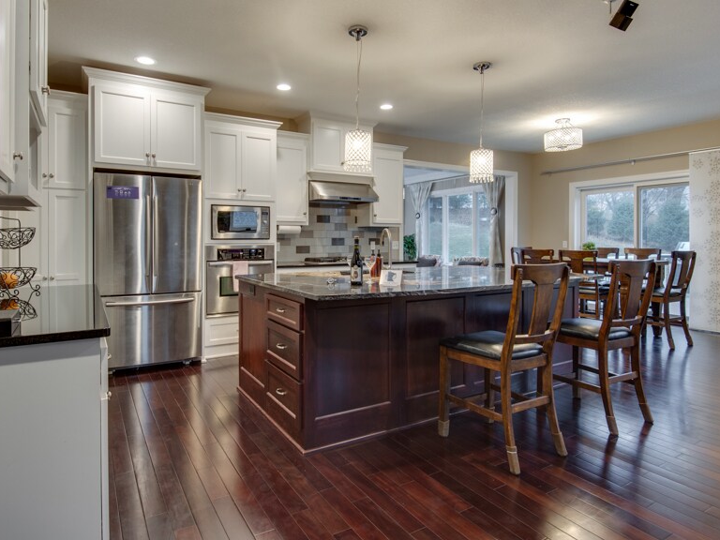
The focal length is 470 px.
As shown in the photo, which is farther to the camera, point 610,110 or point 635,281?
point 610,110

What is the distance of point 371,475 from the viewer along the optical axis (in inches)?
87.6

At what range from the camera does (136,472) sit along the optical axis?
219 centimetres

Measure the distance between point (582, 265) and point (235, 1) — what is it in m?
4.60

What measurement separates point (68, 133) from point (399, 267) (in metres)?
3.86

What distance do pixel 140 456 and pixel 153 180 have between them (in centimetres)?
247

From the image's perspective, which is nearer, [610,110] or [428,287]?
[428,287]

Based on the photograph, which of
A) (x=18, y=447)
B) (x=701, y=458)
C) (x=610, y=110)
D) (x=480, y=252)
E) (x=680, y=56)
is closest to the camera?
(x=18, y=447)

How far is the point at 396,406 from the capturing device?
2720mm

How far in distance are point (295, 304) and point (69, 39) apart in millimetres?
2763

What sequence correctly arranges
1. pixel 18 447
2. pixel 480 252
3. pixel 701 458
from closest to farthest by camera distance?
pixel 18 447
pixel 701 458
pixel 480 252

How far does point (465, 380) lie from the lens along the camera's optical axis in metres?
3.05

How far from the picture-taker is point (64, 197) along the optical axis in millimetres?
3842

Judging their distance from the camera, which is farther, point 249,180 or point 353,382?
point 249,180

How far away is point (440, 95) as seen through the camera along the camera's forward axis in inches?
188

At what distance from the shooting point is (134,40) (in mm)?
3400

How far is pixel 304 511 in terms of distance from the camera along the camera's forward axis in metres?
1.91

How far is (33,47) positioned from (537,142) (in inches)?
259

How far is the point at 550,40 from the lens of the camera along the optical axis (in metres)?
3.55

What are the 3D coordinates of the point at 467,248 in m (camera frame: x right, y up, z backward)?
(2.08, 0.41, -9.24)

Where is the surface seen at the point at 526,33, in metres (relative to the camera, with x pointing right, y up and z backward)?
(1.18, 1.69, -3.42)

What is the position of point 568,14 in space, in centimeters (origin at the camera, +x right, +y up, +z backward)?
(136, 167, -314)

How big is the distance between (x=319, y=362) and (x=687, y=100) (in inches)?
199
